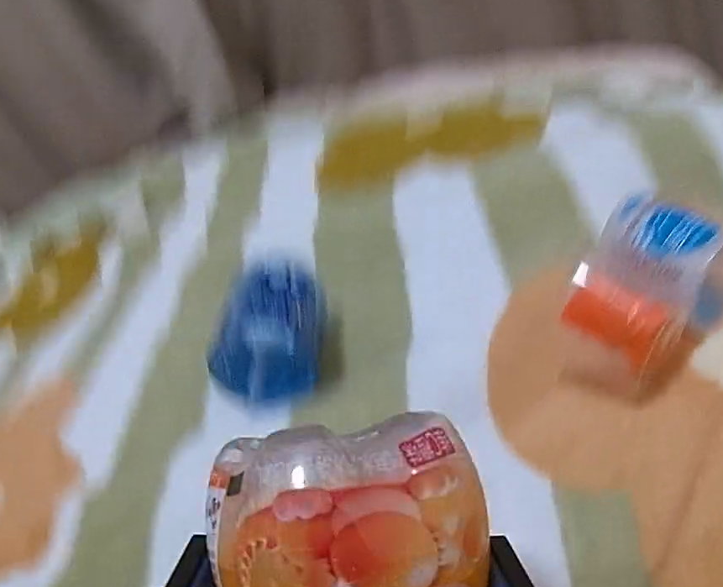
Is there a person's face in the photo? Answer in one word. No
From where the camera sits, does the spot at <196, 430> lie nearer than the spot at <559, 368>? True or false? false
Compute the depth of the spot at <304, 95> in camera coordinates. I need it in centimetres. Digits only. 97.8
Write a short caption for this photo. A gripper's view of small colourful objects on a striped, patterned cloth.
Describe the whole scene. A clear plastic container with an orange fruit-like print is at the bottom of the view, between dark gripper parts. Beyond it, a blurry blue object and a clear item with blue and orange parts rest on a green and white striped cloth with orange and mustard shapes. Grey-brown folds of fabric fill the background.
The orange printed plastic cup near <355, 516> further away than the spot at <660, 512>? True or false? false
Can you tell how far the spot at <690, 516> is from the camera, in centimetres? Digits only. 16.1
